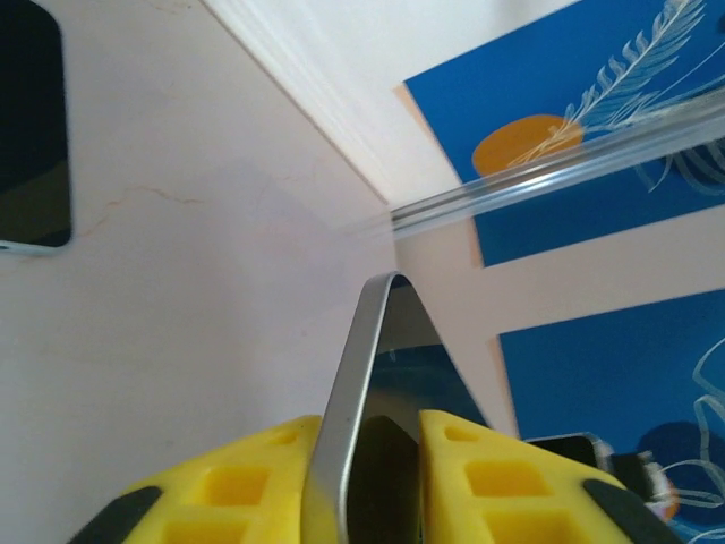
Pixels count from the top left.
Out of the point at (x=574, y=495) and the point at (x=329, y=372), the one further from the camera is the point at (x=329, y=372).
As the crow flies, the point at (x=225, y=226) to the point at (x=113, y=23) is 16.4cm.
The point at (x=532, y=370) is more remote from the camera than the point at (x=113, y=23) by 31.1cm.
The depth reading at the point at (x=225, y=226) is 37.1cm.
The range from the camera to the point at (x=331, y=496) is 6.4cm.
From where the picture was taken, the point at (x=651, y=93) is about 58.9cm away.
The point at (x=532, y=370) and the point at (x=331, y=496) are 62.3cm apart.
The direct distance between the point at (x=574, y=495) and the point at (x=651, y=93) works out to 69.4cm.
